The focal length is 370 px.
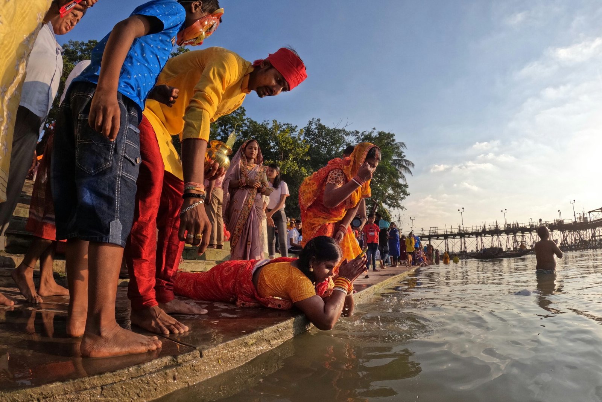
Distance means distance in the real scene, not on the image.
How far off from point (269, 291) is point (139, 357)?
137cm

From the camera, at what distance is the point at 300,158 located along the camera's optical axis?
61.6 feet

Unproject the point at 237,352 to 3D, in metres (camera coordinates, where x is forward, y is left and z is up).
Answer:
(1.71, 0.30, -0.71)

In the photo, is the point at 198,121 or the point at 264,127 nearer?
the point at 198,121

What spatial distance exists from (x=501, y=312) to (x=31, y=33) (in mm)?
3797

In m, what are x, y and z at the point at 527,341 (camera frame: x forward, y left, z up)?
(2.16, -1.34, -0.83)

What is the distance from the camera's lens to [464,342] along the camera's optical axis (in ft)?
7.12

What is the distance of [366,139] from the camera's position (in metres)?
27.1

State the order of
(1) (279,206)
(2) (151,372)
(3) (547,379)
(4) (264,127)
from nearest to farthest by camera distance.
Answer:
(2) (151,372)
(3) (547,379)
(1) (279,206)
(4) (264,127)

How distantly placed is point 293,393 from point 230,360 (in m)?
0.39

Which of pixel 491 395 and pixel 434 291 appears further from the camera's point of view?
pixel 434 291

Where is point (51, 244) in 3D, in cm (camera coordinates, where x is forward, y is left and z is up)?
(259, 177, -31)

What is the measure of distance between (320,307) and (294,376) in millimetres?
850

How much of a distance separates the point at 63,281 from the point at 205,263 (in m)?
1.98

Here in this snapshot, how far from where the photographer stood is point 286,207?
20.0m

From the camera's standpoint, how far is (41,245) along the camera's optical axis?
2.54 meters

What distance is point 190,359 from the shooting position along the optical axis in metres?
1.44

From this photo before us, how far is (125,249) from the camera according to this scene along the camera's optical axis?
1829mm

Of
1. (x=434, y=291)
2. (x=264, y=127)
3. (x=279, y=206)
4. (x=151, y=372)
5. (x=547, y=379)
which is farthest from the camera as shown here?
(x=264, y=127)

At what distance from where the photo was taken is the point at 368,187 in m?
4.10

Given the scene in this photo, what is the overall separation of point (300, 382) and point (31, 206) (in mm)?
2516

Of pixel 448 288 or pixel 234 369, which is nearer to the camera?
pixel 234 369

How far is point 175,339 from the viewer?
1654 millimetres
